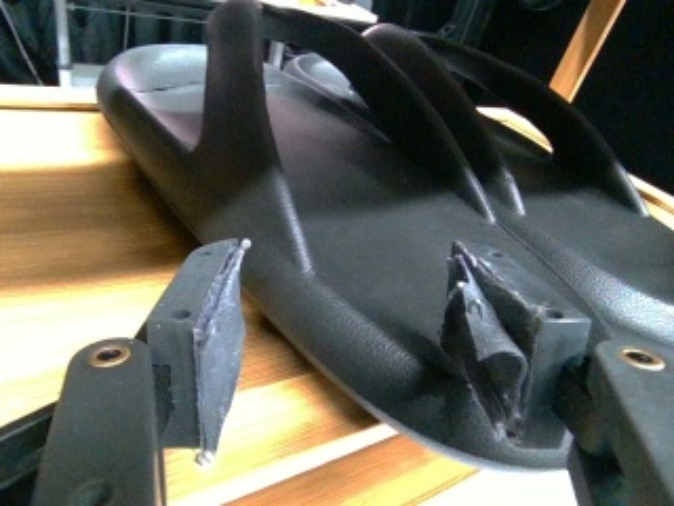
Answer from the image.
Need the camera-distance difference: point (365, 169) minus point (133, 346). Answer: approx. 12.6 centimeters
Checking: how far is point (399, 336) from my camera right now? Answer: approx. 9.6 centimeters
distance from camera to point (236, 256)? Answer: approx. 9.4 centimeters
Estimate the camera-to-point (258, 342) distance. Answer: approx. 11.4 centimeters
